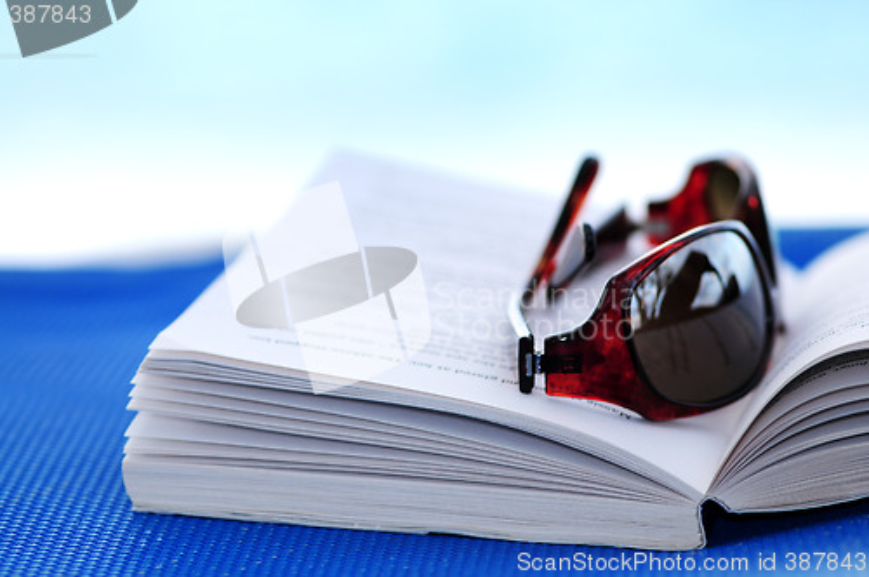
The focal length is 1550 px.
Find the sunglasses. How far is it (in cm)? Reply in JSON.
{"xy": [663, 301], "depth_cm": 39.3}
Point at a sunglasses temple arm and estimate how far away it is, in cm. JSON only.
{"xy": [563, 221], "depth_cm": 44.6}
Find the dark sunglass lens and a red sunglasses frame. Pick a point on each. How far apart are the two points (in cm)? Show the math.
Dark sunglass lens: pixel (701, 322), depth ≈ 39.8 cm
Red sunglasses frame: pixel (619, 353), depth ≈ 38.6 cm
Offset across the image ≈ 2.4 cm
Depth offset = 39.8 - 38.6 = 1.2 cm
Total distance = sqrt(offset across the image^2 + depth offset^2) = sqrt(2.4^2 + 1.2^2) = 2.7 cm
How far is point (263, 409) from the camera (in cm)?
36.5
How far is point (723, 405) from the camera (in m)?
0.394
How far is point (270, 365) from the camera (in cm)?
35.8
